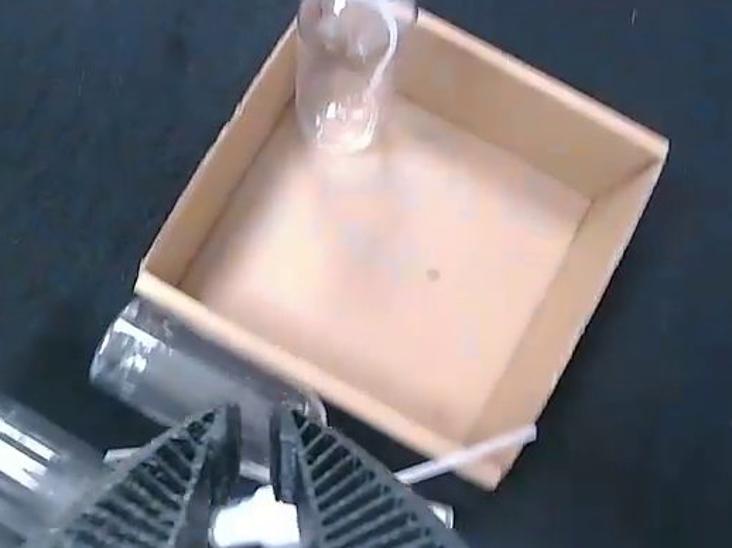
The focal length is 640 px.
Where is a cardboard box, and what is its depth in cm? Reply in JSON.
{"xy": [418, 278], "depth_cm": 29.4}
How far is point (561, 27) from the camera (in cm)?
30.4
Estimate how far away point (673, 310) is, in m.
0.29
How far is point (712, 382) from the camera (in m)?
0.29
